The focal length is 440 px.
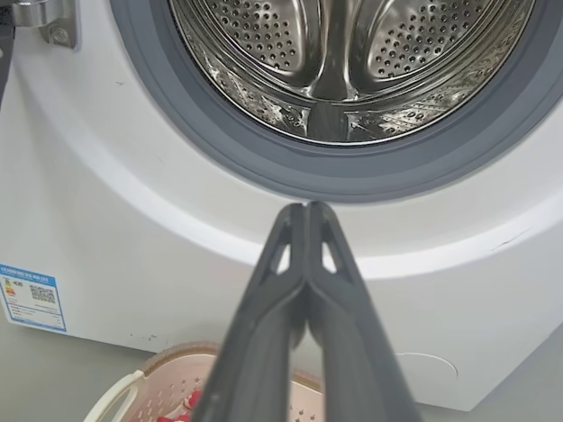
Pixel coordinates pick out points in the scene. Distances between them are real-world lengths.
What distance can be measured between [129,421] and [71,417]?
5.87 inches

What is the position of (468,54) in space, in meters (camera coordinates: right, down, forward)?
(0.289, -0.242, 0.650)

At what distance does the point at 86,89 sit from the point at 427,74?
529 mm

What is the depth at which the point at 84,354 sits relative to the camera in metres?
0.586

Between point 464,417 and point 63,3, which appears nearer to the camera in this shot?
point 63,3

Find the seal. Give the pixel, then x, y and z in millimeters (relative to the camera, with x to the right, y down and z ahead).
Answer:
[373,179], at (80, -28, 380)

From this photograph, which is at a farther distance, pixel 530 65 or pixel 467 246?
pixel 467 246

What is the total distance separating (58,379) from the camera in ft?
1.833

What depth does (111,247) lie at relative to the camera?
450 mm

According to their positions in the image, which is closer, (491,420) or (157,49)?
(157,49)

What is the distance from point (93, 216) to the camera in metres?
0.425

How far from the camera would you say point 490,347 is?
18.99 inches

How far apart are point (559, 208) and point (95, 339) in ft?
1.750

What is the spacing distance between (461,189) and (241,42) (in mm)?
477

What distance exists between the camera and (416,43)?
0.679m

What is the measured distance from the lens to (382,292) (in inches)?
17.38

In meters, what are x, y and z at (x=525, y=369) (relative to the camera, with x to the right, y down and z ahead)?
(0.386, 0.252, 0.680)

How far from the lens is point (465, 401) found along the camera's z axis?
0.567 meters
